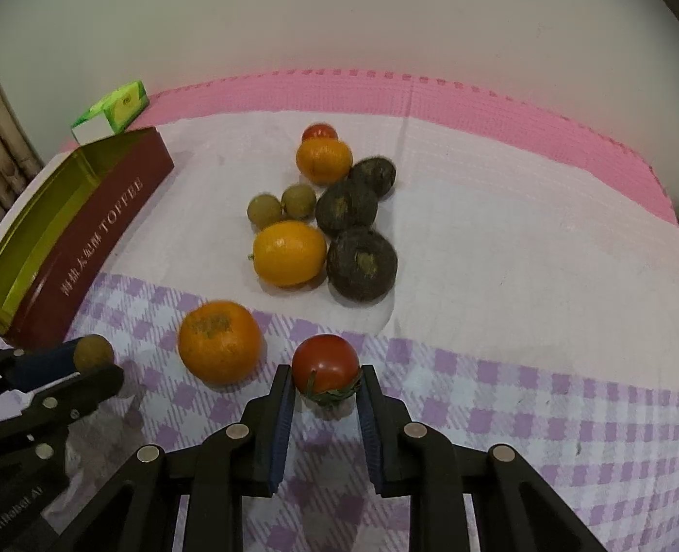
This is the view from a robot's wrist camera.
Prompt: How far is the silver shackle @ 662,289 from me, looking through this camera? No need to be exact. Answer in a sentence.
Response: There isn't a silver shackle in this view.

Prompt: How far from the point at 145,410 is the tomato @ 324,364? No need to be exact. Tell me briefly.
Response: Around 11 cm, point to point.

